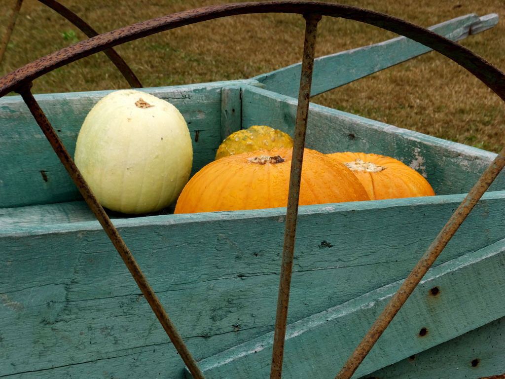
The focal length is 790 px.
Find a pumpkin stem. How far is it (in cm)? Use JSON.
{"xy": [364, 166], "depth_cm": 145.2}
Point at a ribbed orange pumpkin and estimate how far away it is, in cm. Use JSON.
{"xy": [267, 183], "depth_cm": 130.6}
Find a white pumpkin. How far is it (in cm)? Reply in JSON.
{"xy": [134, 152], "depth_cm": 148.6}
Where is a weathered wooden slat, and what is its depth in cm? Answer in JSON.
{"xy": [368, 58], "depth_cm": 198.6}
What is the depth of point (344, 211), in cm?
116.0
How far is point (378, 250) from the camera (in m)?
1.200
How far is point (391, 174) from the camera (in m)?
1.415
